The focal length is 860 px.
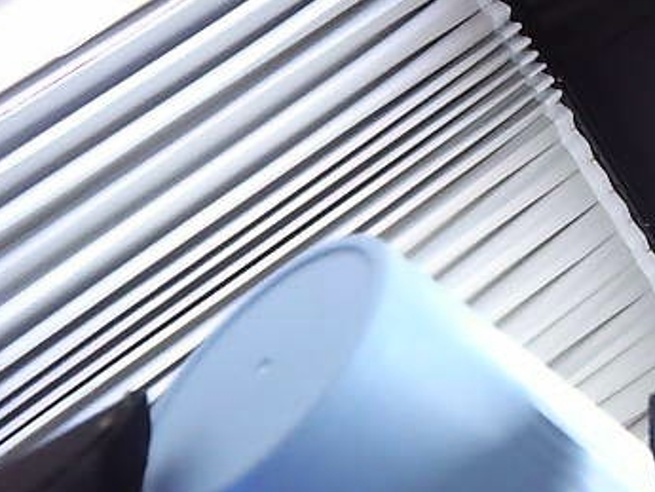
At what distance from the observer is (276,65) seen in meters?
3.01

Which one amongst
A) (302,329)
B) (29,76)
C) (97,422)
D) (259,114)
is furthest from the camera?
(259,114)

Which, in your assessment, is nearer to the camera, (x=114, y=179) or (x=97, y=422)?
(x=97, y=422)

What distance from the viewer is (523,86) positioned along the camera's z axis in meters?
3.27

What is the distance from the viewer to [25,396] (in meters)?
3.12

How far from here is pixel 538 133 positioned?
332.0cm

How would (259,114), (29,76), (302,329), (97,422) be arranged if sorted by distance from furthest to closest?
(259,114) → (29,76) → (302,329) → (97,422)

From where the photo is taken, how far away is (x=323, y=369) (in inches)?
5.10

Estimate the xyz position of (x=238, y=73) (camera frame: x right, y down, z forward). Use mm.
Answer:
(-298, -582, 2935)

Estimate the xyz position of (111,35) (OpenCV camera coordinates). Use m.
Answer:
(-0.679, -0.666, 2.795)

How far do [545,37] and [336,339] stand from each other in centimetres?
362.2

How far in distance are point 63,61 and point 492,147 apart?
60.85 inches

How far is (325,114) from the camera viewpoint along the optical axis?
3090 millimetres

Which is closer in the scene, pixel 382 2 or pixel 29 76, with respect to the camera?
pixel 29 76

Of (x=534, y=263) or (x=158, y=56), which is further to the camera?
(x=534, y=263)

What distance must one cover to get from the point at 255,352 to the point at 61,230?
2.91m

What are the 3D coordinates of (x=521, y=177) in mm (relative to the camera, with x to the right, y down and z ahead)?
(758, -269, 3323)

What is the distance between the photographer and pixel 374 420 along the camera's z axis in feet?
0.41

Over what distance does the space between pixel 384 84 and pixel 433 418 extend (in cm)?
307.7

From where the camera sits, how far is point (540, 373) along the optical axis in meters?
0.14

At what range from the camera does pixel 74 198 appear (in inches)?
116.27

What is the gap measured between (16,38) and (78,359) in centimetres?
111.7

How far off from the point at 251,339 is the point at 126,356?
3.10 meters
